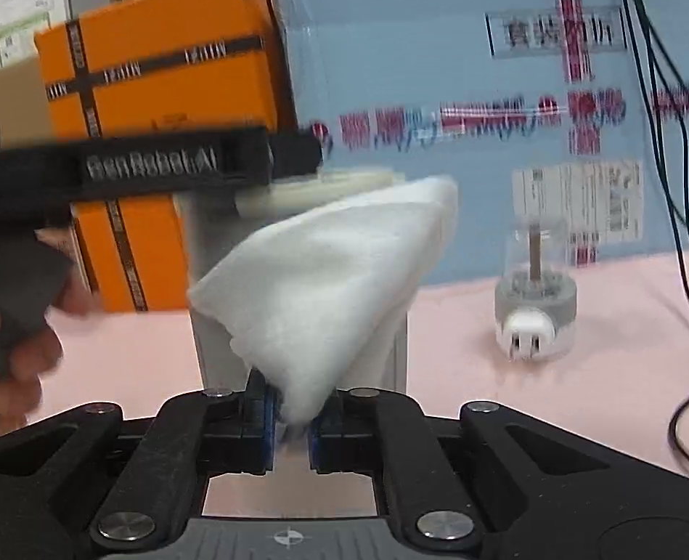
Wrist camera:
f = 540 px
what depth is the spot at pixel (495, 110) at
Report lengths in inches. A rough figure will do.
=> 17 in.
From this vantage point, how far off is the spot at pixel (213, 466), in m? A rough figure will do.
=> 0.09 m.
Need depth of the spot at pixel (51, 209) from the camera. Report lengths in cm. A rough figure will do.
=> 13 cm.
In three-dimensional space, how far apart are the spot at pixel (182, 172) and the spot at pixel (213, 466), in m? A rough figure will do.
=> 0.08 m.
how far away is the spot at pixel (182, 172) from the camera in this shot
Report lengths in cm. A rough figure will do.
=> 14 cm.
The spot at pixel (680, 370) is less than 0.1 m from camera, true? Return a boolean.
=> False
